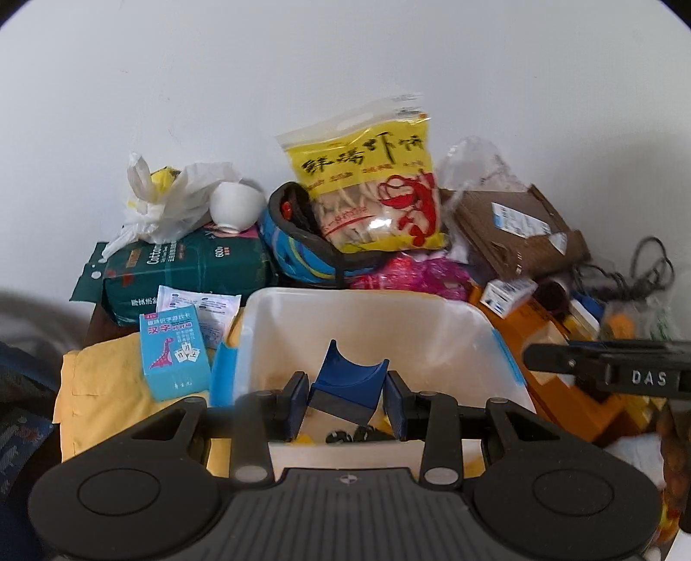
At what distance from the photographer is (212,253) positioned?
1.470 feet

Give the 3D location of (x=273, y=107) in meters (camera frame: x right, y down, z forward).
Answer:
(-0.123, -0.339, 0.464)

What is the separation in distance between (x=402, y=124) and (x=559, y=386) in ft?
1.630

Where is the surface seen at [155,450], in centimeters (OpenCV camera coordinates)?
(-4.5, 3.4, 6.1)

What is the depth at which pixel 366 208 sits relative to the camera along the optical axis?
0.504 metres

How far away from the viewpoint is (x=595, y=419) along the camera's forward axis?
0.310 meters

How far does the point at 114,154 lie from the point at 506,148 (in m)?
0.820

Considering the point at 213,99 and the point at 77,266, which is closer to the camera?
the point at 213,99

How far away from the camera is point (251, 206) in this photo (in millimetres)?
480

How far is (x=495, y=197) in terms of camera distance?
54.2cm

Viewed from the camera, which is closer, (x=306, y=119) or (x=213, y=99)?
(x=213, y=99)

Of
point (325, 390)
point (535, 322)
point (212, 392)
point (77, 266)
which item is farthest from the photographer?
point (77, 266)

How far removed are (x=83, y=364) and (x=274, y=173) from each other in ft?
1.474

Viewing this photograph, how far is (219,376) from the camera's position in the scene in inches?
10.56

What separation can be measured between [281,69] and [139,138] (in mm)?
268

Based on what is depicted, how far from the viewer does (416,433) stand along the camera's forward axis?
0.327 ft

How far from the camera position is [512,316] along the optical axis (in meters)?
0.453

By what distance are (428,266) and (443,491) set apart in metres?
0.516

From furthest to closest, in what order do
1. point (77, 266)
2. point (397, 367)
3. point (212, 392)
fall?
point (77, 266) > point (397, 367) > point (212, 392)

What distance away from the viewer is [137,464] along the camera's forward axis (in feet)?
0.181

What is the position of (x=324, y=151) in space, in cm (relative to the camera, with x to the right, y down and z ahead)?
(-3.8, -27.5, 52.6)

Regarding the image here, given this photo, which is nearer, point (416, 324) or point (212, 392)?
point (212, 392)

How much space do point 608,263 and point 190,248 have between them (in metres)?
0.760
